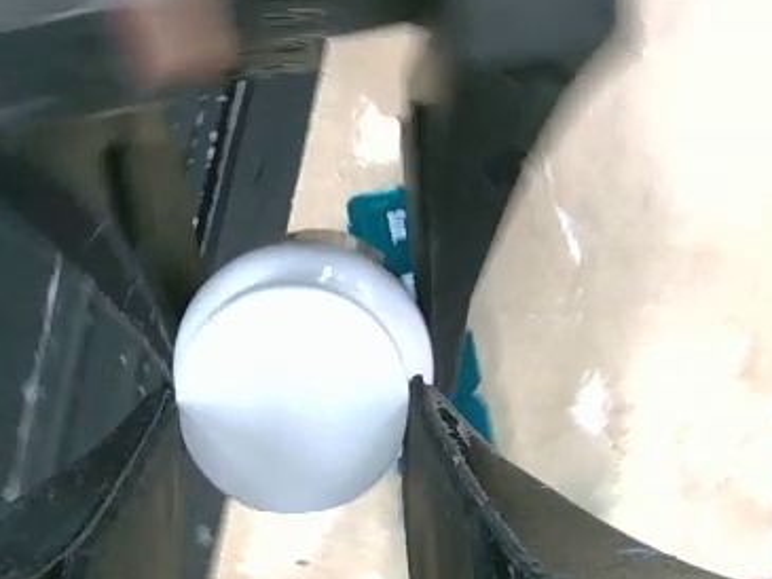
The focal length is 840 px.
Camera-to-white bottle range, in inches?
5.3 inches

